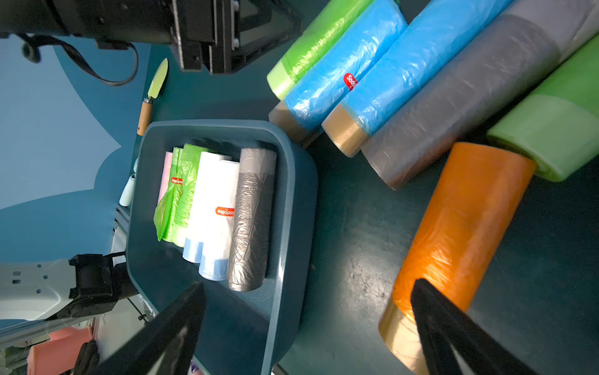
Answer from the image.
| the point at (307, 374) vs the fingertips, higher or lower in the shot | lower |
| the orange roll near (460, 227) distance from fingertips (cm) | 11.0 |
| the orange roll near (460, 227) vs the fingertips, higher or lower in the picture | higher |
